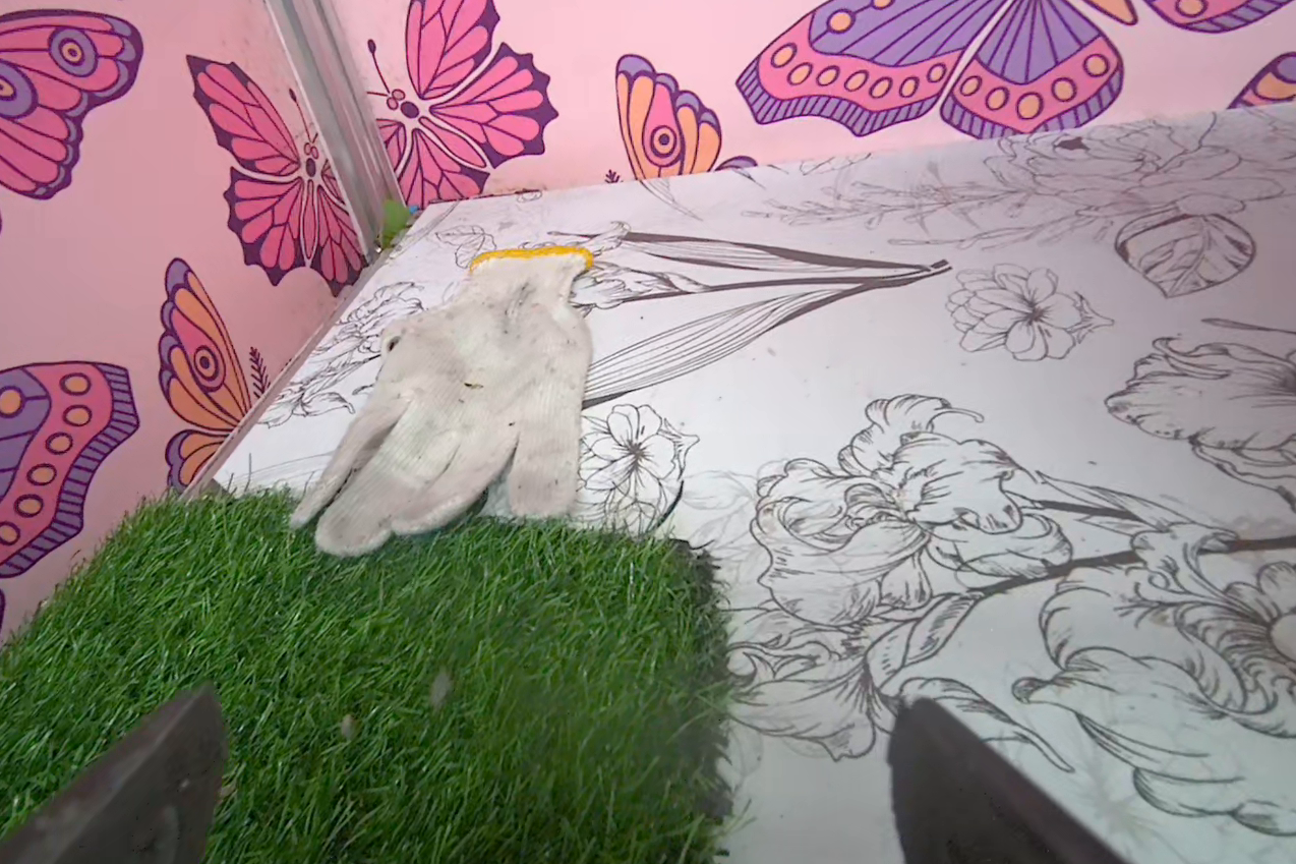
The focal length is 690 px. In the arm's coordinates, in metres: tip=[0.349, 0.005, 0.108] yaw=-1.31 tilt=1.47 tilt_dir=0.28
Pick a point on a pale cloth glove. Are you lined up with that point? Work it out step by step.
Pale cloth glove: at (482, 379)
Going straight down, the gripper lands: below the image
Error right in the image ≈ -0.056 m
Error up in the image ≈ 0.223 m
Image right, in the arm's axes = (cos(yaw), sin(yaw)) = (cos(-1.31), sin(-1.31)) = (0.258, -0.966)
Image up, in the arm's axes = (-sin(yaw), cos(yaw)) = (0.966, 0.258)
Move = error right * image right + error up * image up = -0.056 * (0.258, -0.966) + 0.223 * (0.966, 0.258) = (0.201, 0.112) m
Goal = tip + move = (0.349, 0.005) + (0.201, 0.112) = (0.550, 0.117) m
Distance to move = sqrt(0.201^2 + 0.112^2) = 0.230 m
Lined up (within 0.02 m)? 0.230 >= 0.02, so no
